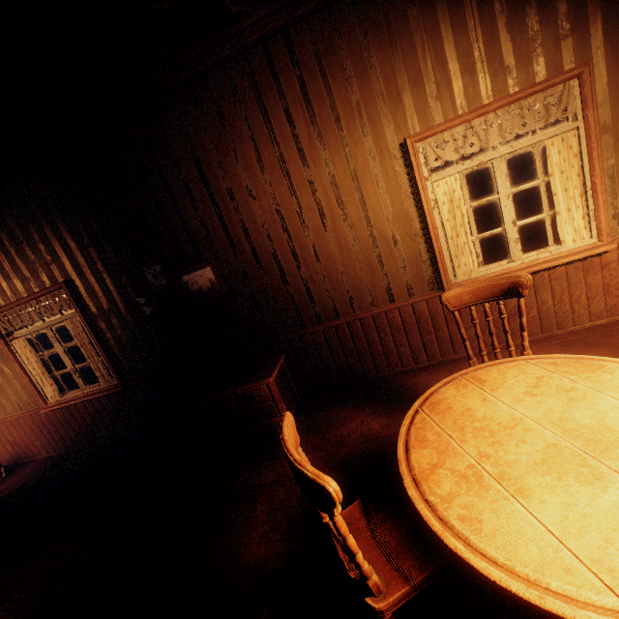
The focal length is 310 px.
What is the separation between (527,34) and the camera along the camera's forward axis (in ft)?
8.77

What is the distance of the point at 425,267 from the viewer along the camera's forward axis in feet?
11.2

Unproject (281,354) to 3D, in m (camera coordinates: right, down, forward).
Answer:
(-0.34, 0.55, 3.81)

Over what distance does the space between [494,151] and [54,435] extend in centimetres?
719

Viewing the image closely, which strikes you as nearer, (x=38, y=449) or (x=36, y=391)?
(x=36, y=391)

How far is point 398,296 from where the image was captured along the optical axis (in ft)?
11.6

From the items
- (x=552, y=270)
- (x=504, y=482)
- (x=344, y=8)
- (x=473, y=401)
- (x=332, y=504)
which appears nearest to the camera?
(x=332, y=504)

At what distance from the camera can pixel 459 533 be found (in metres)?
1.14

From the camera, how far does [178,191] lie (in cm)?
353

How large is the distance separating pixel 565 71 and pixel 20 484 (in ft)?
26.9

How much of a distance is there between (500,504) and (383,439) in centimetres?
172

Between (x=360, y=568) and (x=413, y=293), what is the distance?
108 inches

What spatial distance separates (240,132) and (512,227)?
2976 millimetres

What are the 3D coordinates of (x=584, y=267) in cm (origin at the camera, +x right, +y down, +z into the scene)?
(279, -43, 314)

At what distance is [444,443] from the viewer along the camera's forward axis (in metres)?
1.54

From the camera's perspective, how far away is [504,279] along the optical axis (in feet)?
7.20

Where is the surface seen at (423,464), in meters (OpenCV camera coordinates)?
(0.54, 0.74, 1.47)

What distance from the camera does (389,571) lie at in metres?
1.36

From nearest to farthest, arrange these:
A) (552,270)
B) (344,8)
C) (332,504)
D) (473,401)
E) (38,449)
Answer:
(332,504), (473,401), (344,8), (552,270), (38,449)

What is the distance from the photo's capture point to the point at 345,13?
281 cm

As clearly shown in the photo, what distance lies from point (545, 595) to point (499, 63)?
3.70 metres

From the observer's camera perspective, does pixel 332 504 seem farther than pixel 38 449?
No

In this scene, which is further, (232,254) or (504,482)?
(232,254)
